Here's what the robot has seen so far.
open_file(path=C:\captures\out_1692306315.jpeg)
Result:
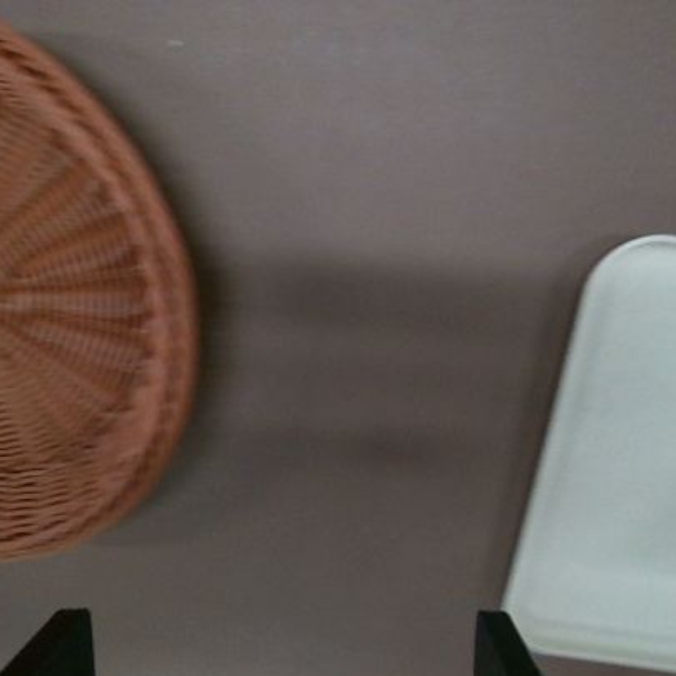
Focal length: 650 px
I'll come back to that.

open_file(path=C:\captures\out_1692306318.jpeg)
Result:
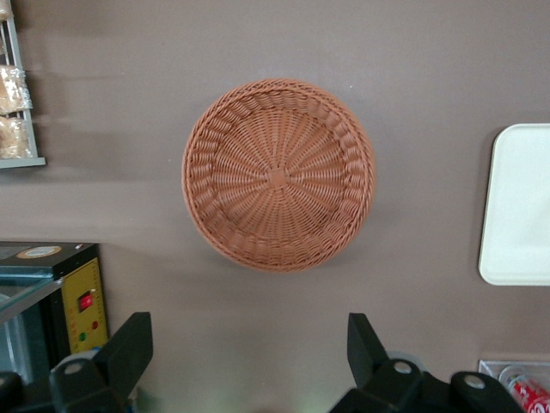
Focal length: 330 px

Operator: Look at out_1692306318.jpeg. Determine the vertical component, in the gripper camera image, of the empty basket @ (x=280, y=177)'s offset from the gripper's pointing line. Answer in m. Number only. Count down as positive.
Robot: -0.042
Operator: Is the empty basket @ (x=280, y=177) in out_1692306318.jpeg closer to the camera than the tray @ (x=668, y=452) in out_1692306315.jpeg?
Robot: Nope.
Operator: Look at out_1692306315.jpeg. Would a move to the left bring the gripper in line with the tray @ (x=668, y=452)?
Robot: Nope.
